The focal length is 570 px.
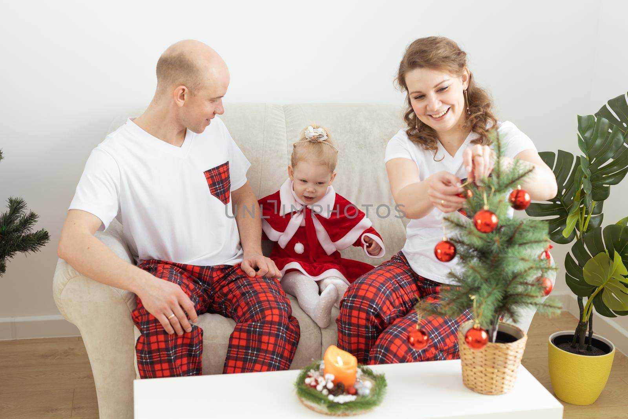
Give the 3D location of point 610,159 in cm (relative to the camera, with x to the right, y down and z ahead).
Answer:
(107, -18, 208)

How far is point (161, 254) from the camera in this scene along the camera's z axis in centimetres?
183

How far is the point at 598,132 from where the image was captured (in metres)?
1.89

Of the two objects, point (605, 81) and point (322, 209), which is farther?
point (605, 81)

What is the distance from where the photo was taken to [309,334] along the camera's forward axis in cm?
171

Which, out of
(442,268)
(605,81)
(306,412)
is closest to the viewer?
(306,412)

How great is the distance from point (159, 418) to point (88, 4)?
1735mm

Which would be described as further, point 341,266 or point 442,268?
point 341,266

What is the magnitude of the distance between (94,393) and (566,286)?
2196mm

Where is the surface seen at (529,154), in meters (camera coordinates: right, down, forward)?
(0.60, -0.15, 1.58)

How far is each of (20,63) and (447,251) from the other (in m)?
1.91

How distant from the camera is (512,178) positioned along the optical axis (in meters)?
1.08

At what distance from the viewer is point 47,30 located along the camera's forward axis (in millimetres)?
2225

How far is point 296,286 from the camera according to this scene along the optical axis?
185 cm

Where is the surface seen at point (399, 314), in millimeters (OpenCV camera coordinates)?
(243, 298, 1633)

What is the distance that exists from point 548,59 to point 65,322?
8.01 feet

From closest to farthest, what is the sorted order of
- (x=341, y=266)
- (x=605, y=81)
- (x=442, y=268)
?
(x=442, y=268), (x=341, y=266), (x=605, y=81)

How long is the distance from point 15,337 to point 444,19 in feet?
7.56

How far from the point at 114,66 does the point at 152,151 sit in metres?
0.75

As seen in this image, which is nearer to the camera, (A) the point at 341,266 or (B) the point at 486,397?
(B) the point at 486,397

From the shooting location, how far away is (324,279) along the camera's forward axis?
1885mm

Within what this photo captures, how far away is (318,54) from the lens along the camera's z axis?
8.05ft

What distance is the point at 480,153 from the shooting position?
1.16 meters
